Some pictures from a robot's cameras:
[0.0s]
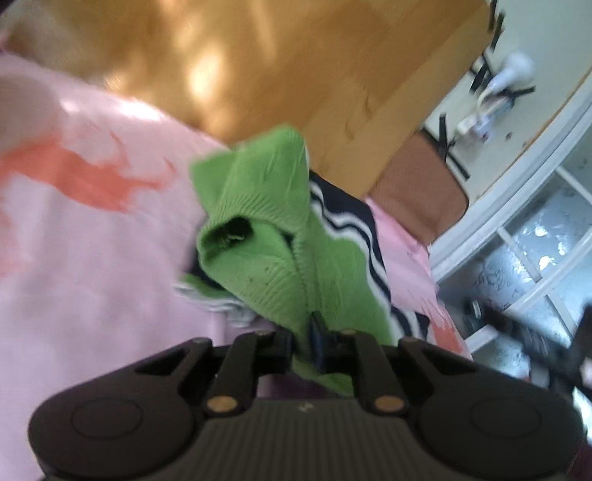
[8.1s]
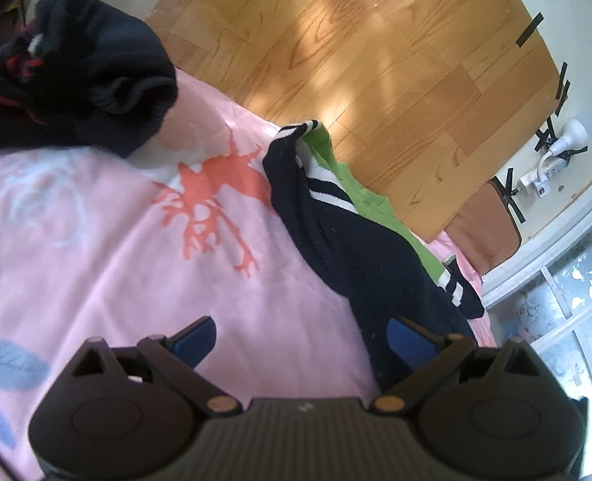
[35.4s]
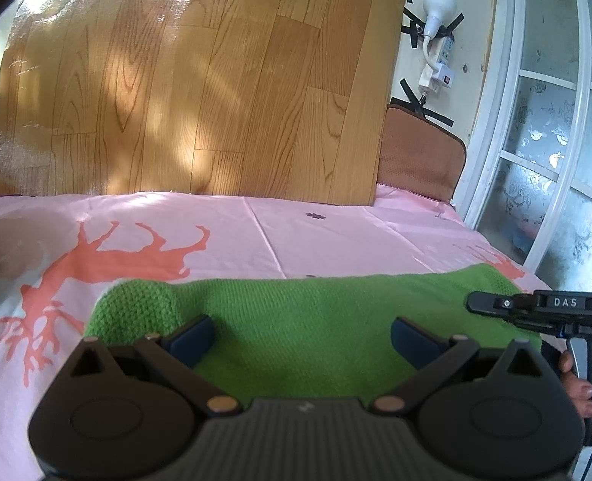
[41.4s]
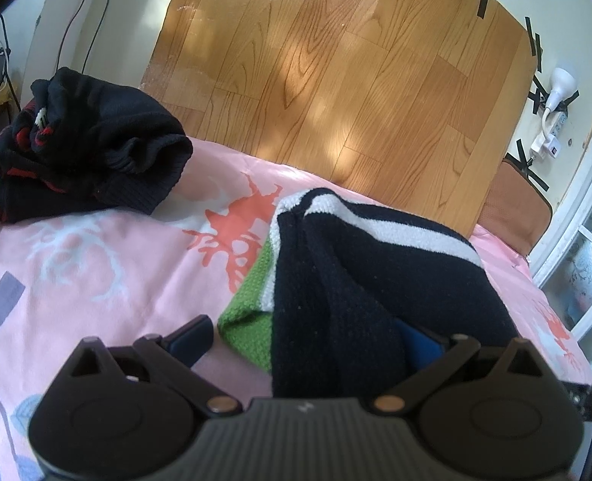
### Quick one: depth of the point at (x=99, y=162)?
7.1 inches.

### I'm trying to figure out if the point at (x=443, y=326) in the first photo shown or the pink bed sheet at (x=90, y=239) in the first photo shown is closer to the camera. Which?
The pink bed sheet at (x=90, y=239) in the first photo shown.

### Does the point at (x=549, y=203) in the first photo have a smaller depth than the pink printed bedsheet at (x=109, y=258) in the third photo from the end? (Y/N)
N.

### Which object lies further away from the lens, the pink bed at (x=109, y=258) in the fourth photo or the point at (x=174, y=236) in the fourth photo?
The point at (x=174, y=236) in the fourth photo.

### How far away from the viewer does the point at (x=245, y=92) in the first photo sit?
15.8 inches.

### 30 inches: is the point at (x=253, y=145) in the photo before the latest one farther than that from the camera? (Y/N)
N.

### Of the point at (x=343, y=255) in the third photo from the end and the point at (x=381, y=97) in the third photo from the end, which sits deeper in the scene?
The point at (x=381, y=97) in the third photo from the end.

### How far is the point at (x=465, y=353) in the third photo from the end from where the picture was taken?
2.9 inches.

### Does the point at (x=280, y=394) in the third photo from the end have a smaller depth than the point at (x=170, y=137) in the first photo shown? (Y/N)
Y.

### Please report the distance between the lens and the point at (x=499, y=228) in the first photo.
25.3 inches.

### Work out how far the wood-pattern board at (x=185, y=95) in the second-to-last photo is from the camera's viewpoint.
15.2 inches.

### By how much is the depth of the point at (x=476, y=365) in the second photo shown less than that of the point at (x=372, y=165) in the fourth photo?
18.3 inches.

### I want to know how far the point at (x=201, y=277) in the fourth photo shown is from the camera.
7.5 inches.

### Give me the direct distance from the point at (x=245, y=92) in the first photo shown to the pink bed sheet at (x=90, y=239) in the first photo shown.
13.6 inches.

